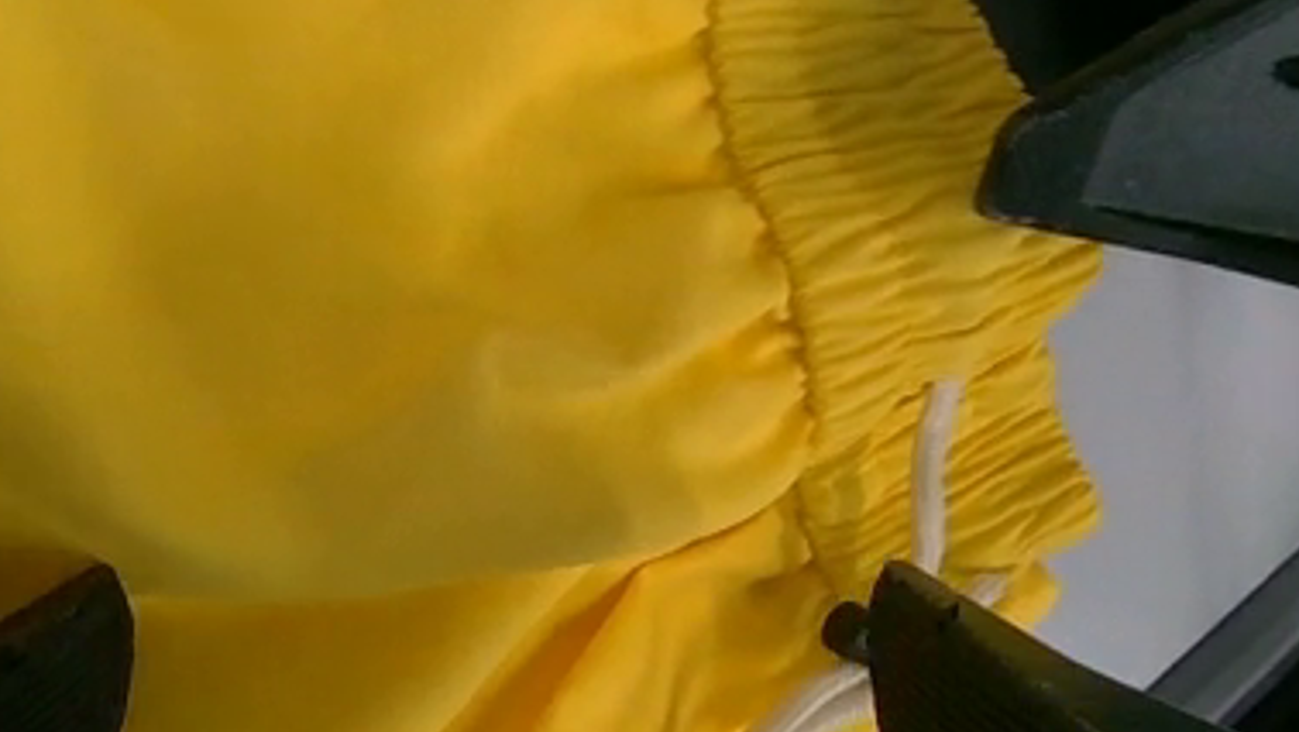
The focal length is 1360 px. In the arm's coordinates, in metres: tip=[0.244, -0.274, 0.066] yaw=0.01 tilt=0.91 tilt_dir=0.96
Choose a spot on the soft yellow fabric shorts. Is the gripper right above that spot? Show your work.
Soft yellow fabric shorts: pixel (87, 122)
Where the gripper would land: (351, 538)
Offset right in the picture ≈ -0.031 m
Offset up in the picture ≈ 0.050 m
Picture right, in the arm's axes = (cos(yaw), sin(yaw)) = (cos(0.01), sin(0.01)) = (1.000, 0.010)
Picture up, in the arm's axes = (-sin(yaw), cos(yaw)) = (-0.010, 1.000)
Move = offset right · picture right + offset up · picture up = -0.031 · (1.000, 0.010) + 0.050 · (-0.010, 1.000) = (-0.032, 0.050) m
New position = tip + move = (0.244, -0.274) + (-0.032, 0.050) = (0.212, -0.224) m
Distance to move = √((-0.032)² + 0.050²) = 0.059 m
Lined up (within 0.02 m)? 0.059 ≥ 0.02, so no
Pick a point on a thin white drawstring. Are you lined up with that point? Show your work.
Thin white drawstring: pixel (929, 482)
Where the gripper would land: (351, 538)
Offset right in the picture ≈ 0.116 m
Offset up in the picture ≈ -0.010 m (measured parallel to the ground, though from here the point appears above the landing spot)
Picture right, in the arm's axes = (cos(yaw), sin(yaw)) = (cos(0.01), sin(0.01)) = (1.000, 0.010)
Picture up, in the arm's axes = (-sin(yaw), cos(yaw)) = (-0.010, 1.000)
Move = offset right · picture right + offset up · picture up = 0.116 · (1.000, 0.010) + (-0.010) · (-0.010, 1.000) = (0.116, -0.009) m
New position = tip + move = (0.244, -0.274) + (0.116, -0.009) = (0.360, -0.283) m
Distance to move = √(0.116² + (-0.009)²) = 0.116 m
Lined up (within 0.02 m)? 0.116 ≥ 0.02, so no
